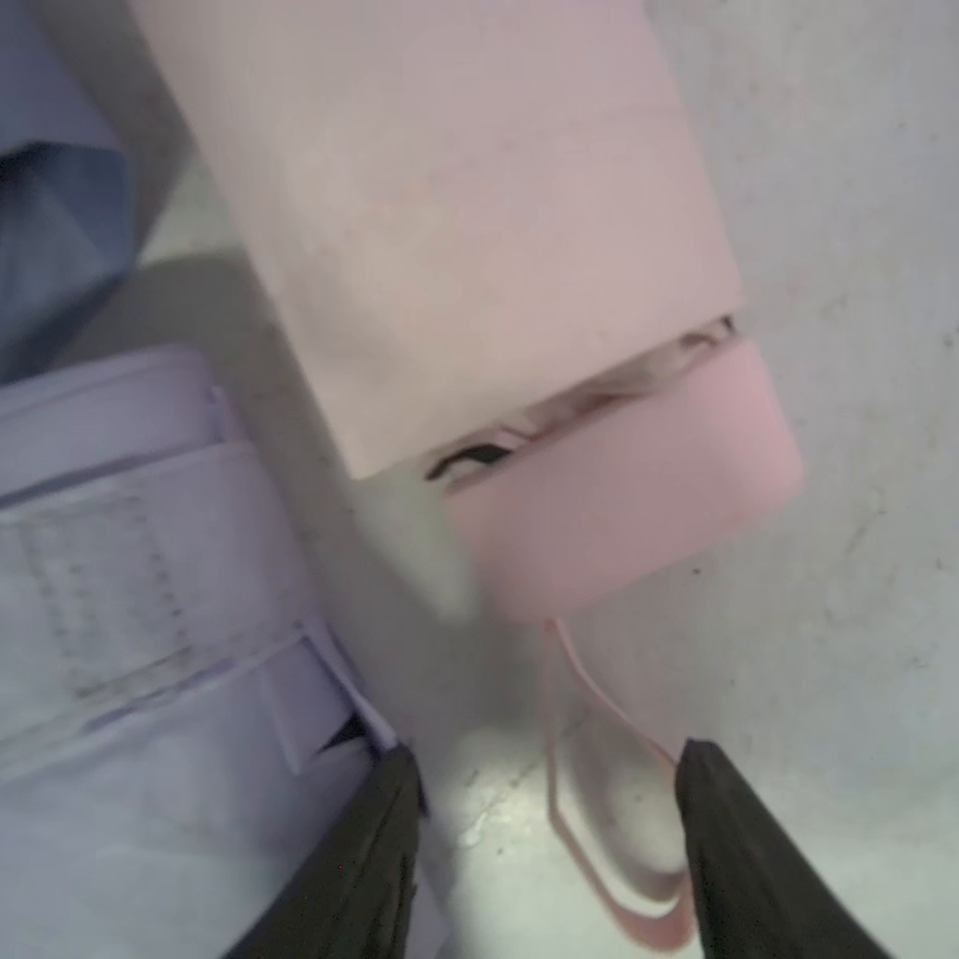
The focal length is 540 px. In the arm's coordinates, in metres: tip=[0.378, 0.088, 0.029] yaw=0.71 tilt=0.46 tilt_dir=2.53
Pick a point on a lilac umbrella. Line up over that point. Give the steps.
Lilac umbrella: pixel (81, 622)
Where the gripper would land: (557, 742)
Error right in the image ~ -0.065 m
Error up in the image ~ 0.031 m
Image right, in the arm's axes = (cos(yaw), sin(yaw)) = (cos(0.71), sin(0.71)) = (0.758, 0.652)
Image up, in the arm's axes = (-sin(yaw), cos(yaw)) = (-0.652, 0.758)
Move = error right * image right + error up * image up = -0.065 * (0.758, 0.652) + 0.031 * (-0.652, 0.758) = (-0.069, -0.019) m
Target = tip + move = (0.378, 0.088) + (-0.069, -0.019) = (0.309, 0.069) m
Length of the move = sqrt((-0.069)**2 + (-0.019)**2) = 0.072 m
Lined up to begin with (within 0.02 m)? 0.072 >= 0.02, so no
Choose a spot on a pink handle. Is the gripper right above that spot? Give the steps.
Pink handle: pixel (667, 928)
Where the gripper would land: (557, 742)
Error right in the image ~ 0.023 m
Error up in the image ~ -0.034 m
Image right, in the arm's axes = (cos(yaw), sin(yaw)) = (cos(0.71), sin(0.71)) = (0.758, 0.652)
Image up, in the arm's axes = (-sin(yaw), cos(yaw)) = (-0.652, 0.758)
Move = error right * image right + error up * image up = 0.023 * (0.758, 0.652) + (-0.034) * (-0.652, 0.758) = (0.040, -0.011) m
Target = tip + move = (0.378, 0.088) + (0.040, -0.011) = (0.418, 0.077) m
Length of the move = sqrt(0.040**2 + (-0.011)**2) = 0.041 m
Lined up (within 0.02 m)? 0.041 >= 0.02, so no
